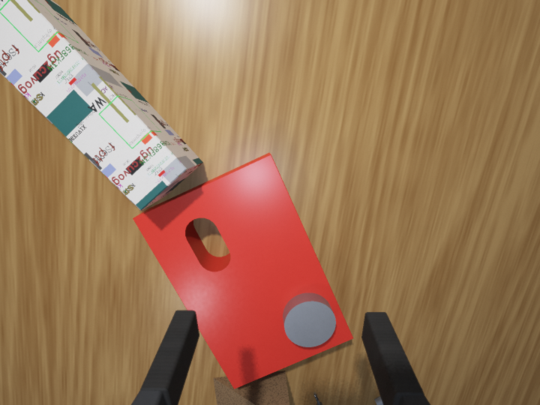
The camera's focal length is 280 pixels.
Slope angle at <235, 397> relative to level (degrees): 39
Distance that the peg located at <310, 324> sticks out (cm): 1.4
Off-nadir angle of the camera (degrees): 13
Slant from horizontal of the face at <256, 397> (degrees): 90
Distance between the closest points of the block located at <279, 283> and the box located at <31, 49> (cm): 0.4
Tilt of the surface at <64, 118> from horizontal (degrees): 0
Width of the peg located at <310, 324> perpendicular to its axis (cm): 4.6
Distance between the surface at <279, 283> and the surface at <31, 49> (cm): 24.5
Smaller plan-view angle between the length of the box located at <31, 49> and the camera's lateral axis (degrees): 49
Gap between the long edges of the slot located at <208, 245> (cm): 2.8
